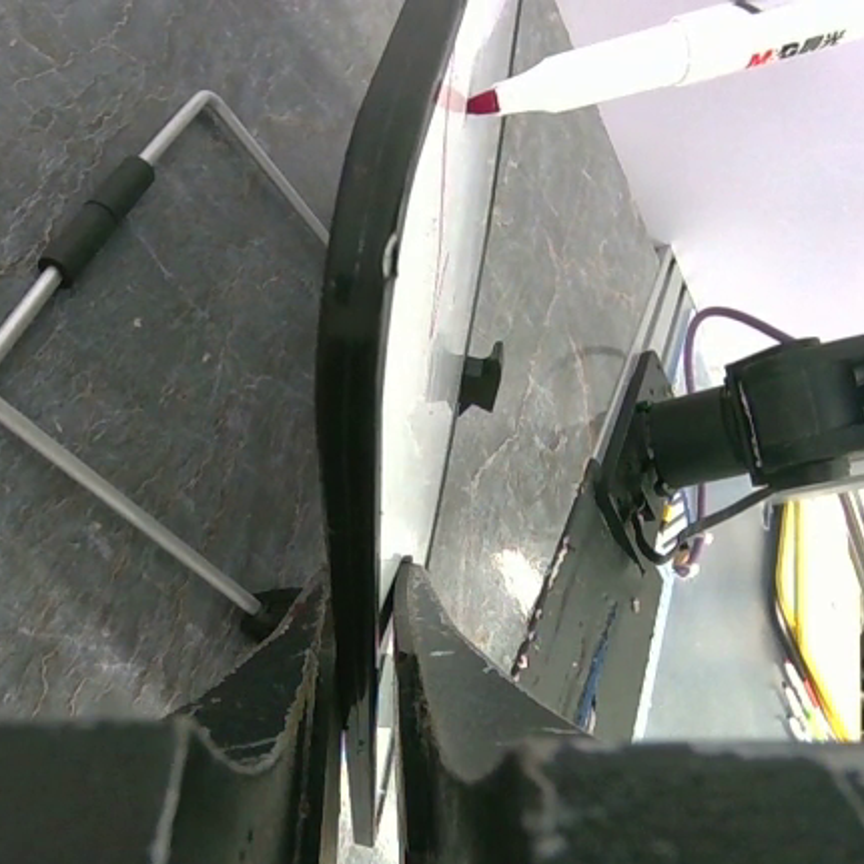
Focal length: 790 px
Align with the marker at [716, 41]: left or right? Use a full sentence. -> To center on the marker at [716, 41], the arm must translate right.
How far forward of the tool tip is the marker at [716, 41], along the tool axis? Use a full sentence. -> To be level with the marker at [716, 41], the gripper must still advance 4.6 cm.
